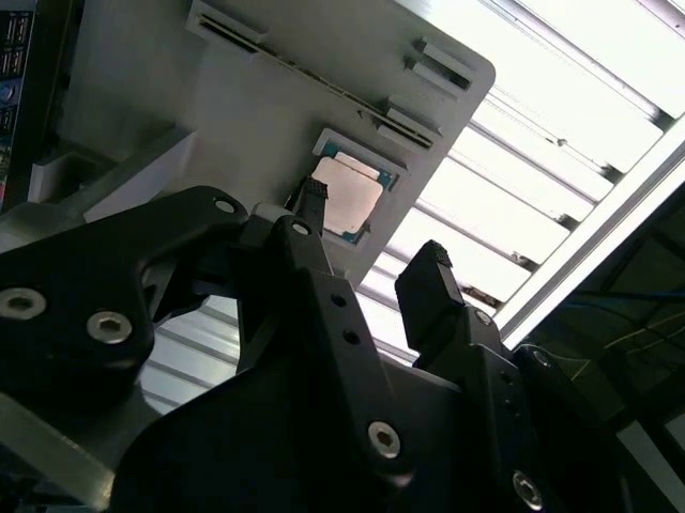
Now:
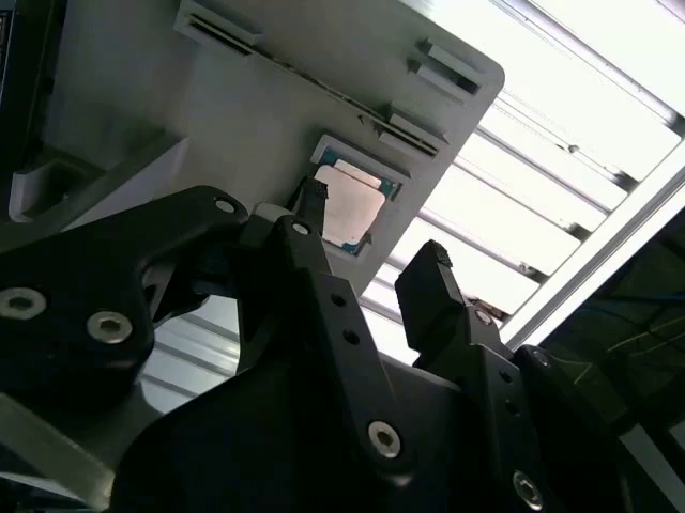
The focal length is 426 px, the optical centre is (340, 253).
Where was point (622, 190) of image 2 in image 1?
[608, 182]
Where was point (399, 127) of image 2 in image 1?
[396, 121]
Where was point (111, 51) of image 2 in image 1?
[125, 50]
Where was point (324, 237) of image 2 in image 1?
[325, 228]
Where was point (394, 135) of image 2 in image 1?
[391, 128]
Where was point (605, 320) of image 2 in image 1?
[602, 316]
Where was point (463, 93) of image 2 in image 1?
[456, 89]
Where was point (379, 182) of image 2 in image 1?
[377, 173]
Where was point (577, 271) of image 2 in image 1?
[567, 260]
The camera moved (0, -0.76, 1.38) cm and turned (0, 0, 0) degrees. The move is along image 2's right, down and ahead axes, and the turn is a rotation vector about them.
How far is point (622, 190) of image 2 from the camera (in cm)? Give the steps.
In image 1: (608, 182)
Lens distortion: small
With the camera's turn undone = (608, 182) rotated by (0, 0, 0) degrees = (608, 182)
Disparity in x = 608 - 622 = -14 px
Pixels from centre = 608 - 340 = 268 px
Depth = (focal length × move right - pixels from centre × move ahead) / disparity = (426 × 0 - 268 × 1.38) / (-14) = (0 - 369.84) / (-14) = -369.84 / (-14) = 26.4 cm
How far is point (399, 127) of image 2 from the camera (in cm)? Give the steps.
In image 1: (396, 121)
Lens distortion: small
With the camera's turn undone = (396, 121) rotated by (0, 0, 0) degrees = (396, 121)
Disparity in y = 121 - 127 = -6 px, too small to triangulate
Depth ≈ 21.8 cm
